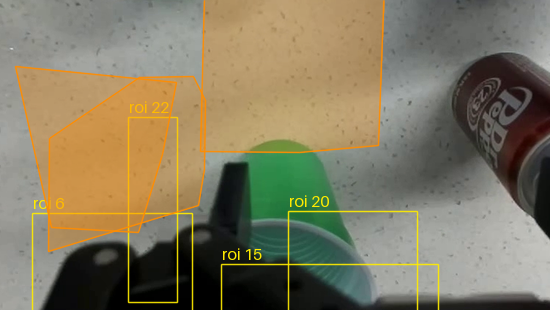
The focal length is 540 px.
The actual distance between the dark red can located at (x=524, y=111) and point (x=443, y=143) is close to 0.09 meters.
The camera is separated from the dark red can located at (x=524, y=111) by 0.25 meters.
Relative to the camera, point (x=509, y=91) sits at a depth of 0.26 meters.
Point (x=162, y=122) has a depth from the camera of 0.34 meters.
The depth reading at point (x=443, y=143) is 0.34 meters.
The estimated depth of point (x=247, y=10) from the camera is 0.31 meters.
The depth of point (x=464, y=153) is 0.34 meters.
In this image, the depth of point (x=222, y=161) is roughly 0.35 meters.
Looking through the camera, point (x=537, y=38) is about 0.31 meters away.
